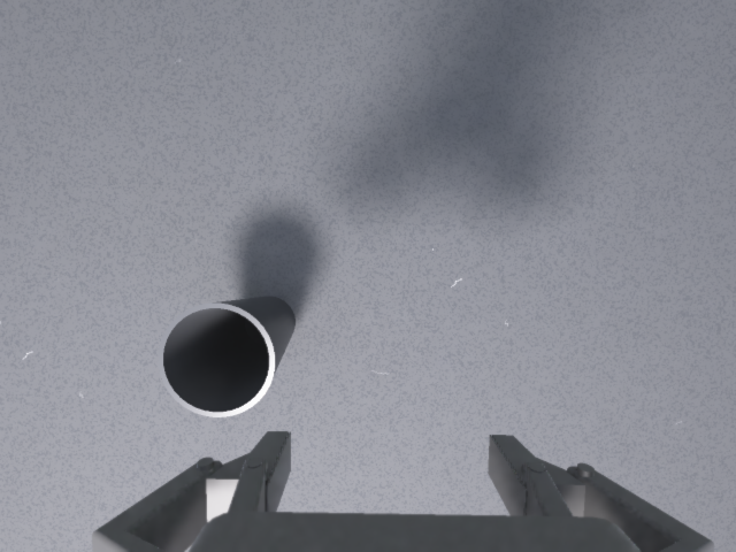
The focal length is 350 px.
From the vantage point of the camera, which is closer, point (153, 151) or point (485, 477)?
point (153, 151)

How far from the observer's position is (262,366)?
0.866 ft

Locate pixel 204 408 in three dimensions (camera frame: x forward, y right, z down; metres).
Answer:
(0.205, -0.096, 0.078)

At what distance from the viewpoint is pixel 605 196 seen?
309 mm

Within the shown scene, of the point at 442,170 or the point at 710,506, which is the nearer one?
the point at 442,170

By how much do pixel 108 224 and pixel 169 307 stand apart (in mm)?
89

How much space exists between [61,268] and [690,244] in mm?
559

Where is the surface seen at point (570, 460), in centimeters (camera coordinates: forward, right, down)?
(32.5, 18.9, 17.2)

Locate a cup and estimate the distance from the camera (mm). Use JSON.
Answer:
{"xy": [224, 353], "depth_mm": 265}

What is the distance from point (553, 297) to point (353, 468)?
0.241 meters

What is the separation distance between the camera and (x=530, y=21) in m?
0.298

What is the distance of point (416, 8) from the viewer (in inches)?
11.67

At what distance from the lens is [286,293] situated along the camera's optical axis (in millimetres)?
312

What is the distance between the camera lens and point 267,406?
31.9 cm

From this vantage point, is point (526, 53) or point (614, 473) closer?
point (526, 53)

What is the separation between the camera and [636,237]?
31.1 cm

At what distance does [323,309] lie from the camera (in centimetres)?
31.3

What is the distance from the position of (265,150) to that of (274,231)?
0.071 m
